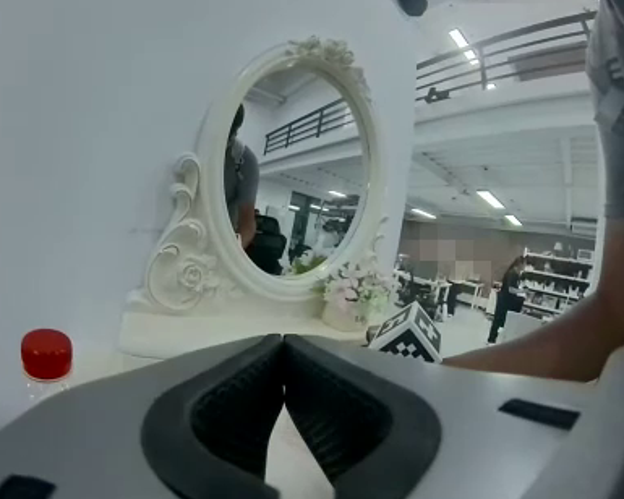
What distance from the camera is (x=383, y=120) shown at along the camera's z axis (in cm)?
73.1

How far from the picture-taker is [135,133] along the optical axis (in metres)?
0.354

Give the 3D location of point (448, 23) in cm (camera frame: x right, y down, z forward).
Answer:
(248.5, -375.0, 292.9)

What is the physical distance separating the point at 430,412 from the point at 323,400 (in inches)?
1.58

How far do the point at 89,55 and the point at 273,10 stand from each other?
44.4 cm

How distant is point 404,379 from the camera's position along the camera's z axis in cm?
7.5

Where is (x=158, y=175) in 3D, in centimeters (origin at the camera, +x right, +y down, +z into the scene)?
(-29.2, -13.6, 39.7)

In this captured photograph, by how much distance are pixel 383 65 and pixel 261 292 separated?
2.735ft

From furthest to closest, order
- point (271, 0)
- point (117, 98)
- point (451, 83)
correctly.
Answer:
point (451, 83), point (271, 0), point (117, 98)

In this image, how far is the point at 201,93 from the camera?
0.405 metres

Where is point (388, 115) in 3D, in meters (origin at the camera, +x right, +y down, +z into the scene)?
(0.268, -0.445, 0.745)

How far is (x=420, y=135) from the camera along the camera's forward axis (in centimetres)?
262.2

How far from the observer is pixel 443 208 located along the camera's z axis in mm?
4571

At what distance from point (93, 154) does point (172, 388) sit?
0.478 meters

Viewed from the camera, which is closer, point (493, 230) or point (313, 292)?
point (313, 292)

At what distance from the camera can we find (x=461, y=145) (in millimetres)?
2507

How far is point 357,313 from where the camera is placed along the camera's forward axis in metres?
0.612

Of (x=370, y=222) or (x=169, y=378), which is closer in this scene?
(x=169, y=378)

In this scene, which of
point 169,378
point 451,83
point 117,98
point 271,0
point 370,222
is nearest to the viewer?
point 169,378

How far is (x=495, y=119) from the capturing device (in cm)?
195.1

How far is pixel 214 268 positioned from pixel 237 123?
1.033 feet

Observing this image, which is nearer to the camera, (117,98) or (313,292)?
(117,98)

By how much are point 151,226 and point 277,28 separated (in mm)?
557
